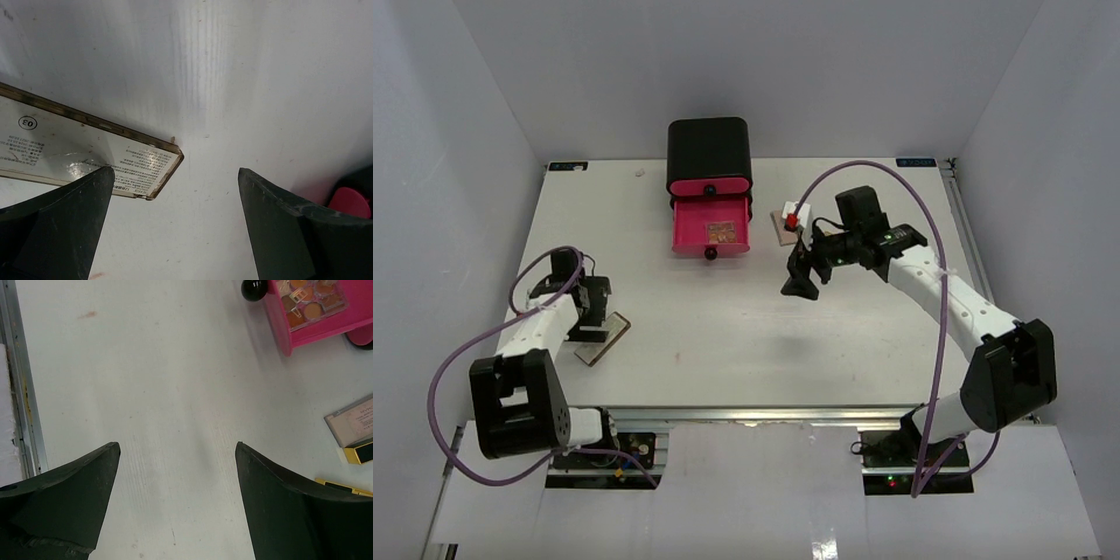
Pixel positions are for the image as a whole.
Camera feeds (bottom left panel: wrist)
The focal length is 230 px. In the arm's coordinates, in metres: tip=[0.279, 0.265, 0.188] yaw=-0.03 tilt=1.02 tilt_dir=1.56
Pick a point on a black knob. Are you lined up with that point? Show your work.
Black knob: at (255, 288)
Going straight down, the gripper lands at: (186, 452)
Error right in the picture ≈ 0.079 m
Error up in the picture ≈ 0.180 m
Picture right, in the arm's axes = (cos(yaw), sin(yaw)) = (cos(-0.03), sin(-0.03)) = (1.000, -0.030)
Picture up, in the arm's axes = (-sin(yaw), cos(yaw)) = (0.030, 1.000)
Move = error right × picture right + error up × picture up = 0.079 × (1.000, -0.030) + 0.180 × (0.030, 1.000) = (0.084, 0.178) m
Goal = tip + move = (0.279, 0.265) + (0.084, 0.178) = (0.363, 0.443) m
Distance to move = √(0.084² + 0.178²) = 0.197 m
Lined up (within 0.02 m)? 0.197 ≥ 0.02, so no
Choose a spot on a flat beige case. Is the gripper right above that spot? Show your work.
Flat beige case: at (352, 420)
Going straight down, the gripper lands at: (186, 452)
Error right in the picture ≈ 0.221 m
Error up in the picture ≈ 0.044 m
Picture right, in the arm's axes = (cos(yaw), sin(yaw)) = (cos(-0.03), sin(-0.03)) = (1.000, -0.030)
Picture up, in the arm's axes = (-sin(yaw), cos(yaw)) = (0.030, 1.000)
Move = error right × picture right + error up × picture up = 0.221 × (1.000, -0.030) + 0.044 × (0.030, 1.000) = (0.222, 0.037) m
Goal = tip + move = (0.279, 0.265) + (0.222, 0.037) = (0.501, 0.302) m
Distance to move = √(0.222² + 0.037²) = 0.225 m
Lined up (within 0.02 m)? 0.225 ≥ 0.02, so no
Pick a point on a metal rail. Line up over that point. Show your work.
Metal rail: at (20, 384)
Going straight down, the gripper lands at: (186, 452)
Error right in the picture ≈ -0.254 m
Error up in the picture ≈ 0.099 m
Picture right, in the arm's axes = (cos(yaw), sin(yaw)) = (cos(-0.03), sin(-0.03)) = (1.000, -0.030)
Picture up, in the arm's axes = (-sin(yaw), cos(yaw)) = (0.030, 1.000)
Move = error right × picture right + error up × picture up = -0.254 × (1.000, -0.030) + 0.099 × (0.030, 1.000) = (-0.251, 0.107) m
Goal = tip + move = (0.279, 0.265) + (-0.251, 0.107) = (0.028, 0.372) m
Distance to move = √((-0.251)² + 0.107²) = 0.273 m
Lined up to begin with (within 0.02 m)? 0.273 ≥ 0.02, so no
